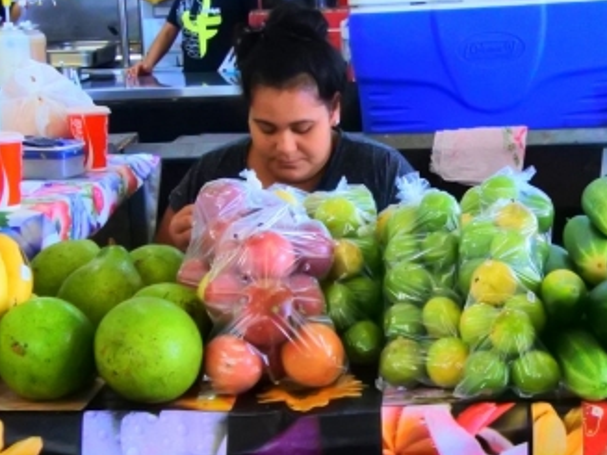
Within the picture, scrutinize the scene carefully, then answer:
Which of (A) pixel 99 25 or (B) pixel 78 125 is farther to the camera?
(A) pixel 99 25

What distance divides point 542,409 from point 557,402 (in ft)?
0.09

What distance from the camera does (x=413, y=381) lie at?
1716mm

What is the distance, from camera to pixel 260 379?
1.79 metres

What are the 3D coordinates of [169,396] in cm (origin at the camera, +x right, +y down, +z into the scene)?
(-18, 23, 169)

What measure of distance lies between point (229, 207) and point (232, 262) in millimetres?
180

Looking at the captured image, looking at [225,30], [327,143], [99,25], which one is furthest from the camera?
[99,25]

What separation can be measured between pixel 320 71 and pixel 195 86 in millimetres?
2496

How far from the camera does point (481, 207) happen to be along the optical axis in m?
1.86

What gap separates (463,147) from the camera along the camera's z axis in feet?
13.3

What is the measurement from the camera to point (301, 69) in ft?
9.82

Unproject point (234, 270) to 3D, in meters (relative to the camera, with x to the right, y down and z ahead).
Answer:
(-0.10, 0.06, 1.80)

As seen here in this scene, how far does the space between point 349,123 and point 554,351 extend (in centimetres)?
302

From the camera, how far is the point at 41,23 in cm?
834

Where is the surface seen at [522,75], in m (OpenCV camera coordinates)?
(0.77, -0.53, 4.19)

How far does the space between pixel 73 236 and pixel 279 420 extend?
1545mm

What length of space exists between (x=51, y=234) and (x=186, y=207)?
32 centimetres

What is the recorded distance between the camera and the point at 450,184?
4299 mm

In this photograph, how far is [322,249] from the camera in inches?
72.9

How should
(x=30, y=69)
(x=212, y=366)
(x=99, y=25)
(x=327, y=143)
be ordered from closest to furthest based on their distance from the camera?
(x=212, y=366) < (x=327, y=143) < (x=30, y=69) < (x=99, y=25)

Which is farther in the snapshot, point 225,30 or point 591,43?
point 225,30

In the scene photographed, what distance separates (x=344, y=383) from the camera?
70.3 inches

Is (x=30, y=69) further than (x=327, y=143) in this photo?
Yes
